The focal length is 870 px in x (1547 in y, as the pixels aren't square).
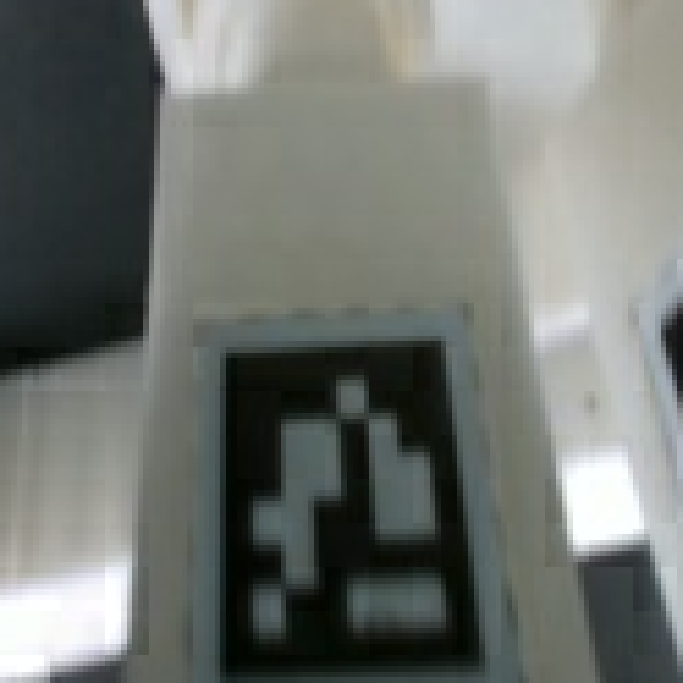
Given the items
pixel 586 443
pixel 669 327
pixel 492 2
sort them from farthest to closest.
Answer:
pixel 586 443 → pixel 492 2 → pixel 669 327

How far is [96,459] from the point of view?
17.6 centimetres

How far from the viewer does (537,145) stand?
0.509 ft

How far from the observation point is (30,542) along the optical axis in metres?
0.171

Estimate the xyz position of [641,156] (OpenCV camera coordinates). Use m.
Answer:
(0.040, -0.014, 0.120)

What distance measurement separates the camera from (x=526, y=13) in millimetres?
142

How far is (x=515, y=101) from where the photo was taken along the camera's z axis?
15.0 centimetres

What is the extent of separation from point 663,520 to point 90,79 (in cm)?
10.1

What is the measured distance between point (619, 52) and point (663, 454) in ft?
0.107

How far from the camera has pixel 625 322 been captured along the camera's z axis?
12.0 cm

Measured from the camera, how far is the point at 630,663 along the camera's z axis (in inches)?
10.97

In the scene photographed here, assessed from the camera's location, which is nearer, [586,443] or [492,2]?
[492,2]

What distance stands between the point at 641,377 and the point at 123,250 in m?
0.100

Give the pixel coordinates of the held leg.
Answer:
[355,437]

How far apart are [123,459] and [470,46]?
0.083m

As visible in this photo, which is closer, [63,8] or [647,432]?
[647,432]

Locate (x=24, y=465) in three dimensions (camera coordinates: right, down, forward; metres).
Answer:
(-0.066, 0.014, 0.177)

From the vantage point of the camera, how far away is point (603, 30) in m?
0.137
